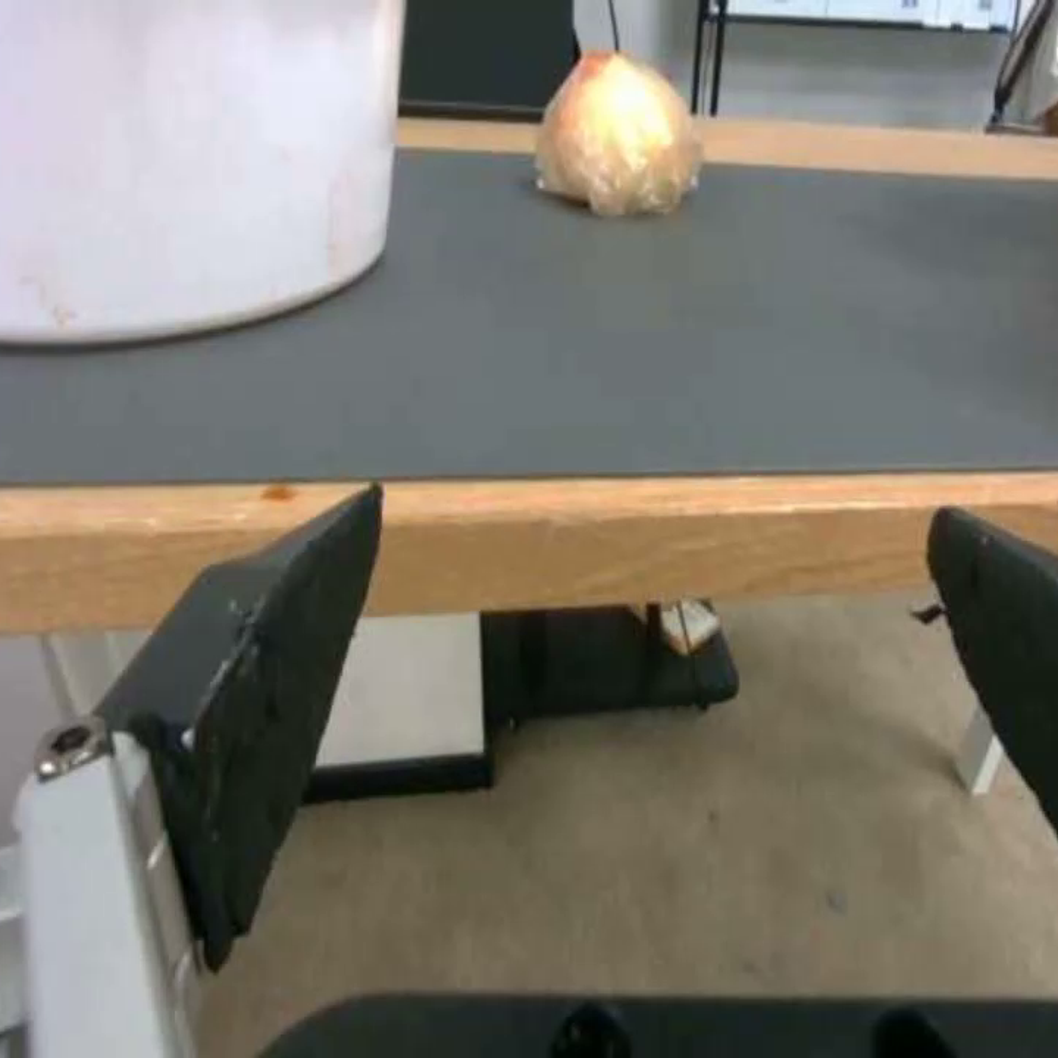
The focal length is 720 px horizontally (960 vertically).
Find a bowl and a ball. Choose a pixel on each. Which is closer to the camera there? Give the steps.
Bowl: pixel (144, 160), depth ~ 21.9 cm
Ball: pixel (617, 137), depth ~ 38.3 cm
Depths: 21.9 < 38.3
Answer: bowl
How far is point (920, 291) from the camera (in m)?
0.347
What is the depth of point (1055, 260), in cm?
40.9
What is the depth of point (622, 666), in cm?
131.3
